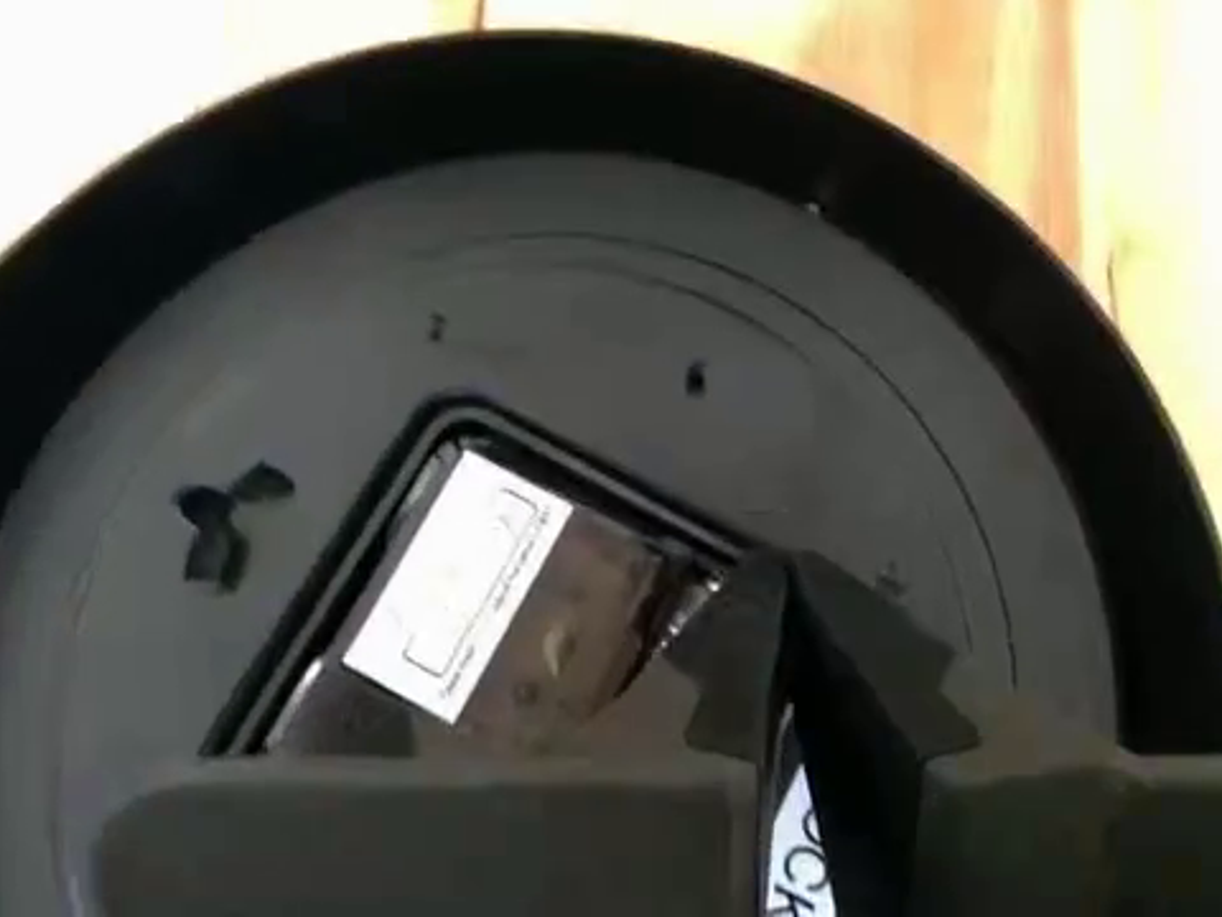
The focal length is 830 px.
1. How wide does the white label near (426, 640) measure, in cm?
2.1
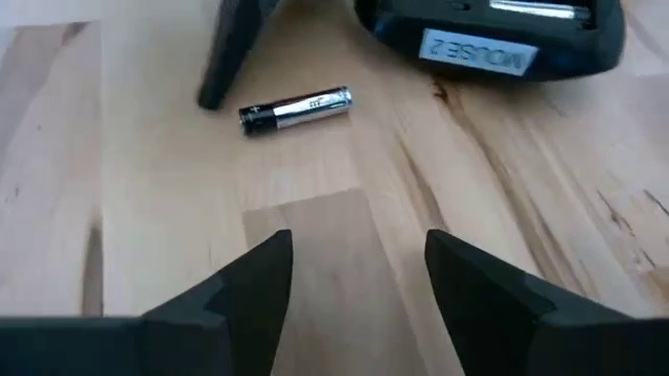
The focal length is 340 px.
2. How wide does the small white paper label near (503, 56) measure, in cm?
1.1
